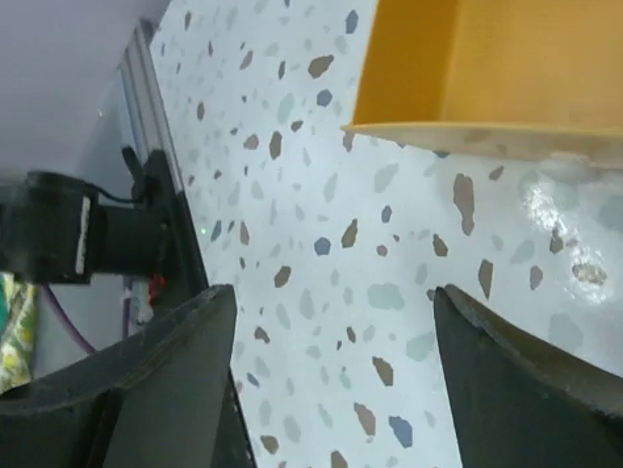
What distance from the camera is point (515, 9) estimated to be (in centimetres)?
23.0

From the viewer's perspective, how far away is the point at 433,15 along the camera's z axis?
9.68 inches

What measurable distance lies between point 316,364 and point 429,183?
13.2 centimetres

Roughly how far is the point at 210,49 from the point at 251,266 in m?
0.201

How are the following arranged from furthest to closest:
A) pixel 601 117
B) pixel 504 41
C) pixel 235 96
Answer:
pixel 235 96 > pixel 504 41 > pixel 601 117

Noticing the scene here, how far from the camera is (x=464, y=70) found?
250mm

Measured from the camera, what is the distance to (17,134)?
28.18 inches

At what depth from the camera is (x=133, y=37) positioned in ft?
1.938

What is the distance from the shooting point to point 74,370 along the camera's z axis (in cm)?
8.7

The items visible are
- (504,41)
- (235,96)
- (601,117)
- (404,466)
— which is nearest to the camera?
(601,117)

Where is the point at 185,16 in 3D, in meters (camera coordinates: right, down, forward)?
(-0.119, -0.207, 0.494)

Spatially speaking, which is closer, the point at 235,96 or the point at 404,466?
the point at 404,466

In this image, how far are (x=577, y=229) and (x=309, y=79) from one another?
205 millimetres

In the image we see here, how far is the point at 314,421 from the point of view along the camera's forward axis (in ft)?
1.034

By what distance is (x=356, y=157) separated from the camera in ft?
1.003

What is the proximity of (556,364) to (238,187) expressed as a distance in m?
0.336

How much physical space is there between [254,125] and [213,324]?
28.6cm

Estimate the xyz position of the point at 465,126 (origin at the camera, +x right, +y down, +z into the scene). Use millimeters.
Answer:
(54, -37, 178)

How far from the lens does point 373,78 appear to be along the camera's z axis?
234 mm

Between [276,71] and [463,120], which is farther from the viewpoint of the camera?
[276,71]

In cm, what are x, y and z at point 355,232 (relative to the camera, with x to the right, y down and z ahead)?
(2.6, -0.1, 30.2)

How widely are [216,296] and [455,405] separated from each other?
0.210 ft
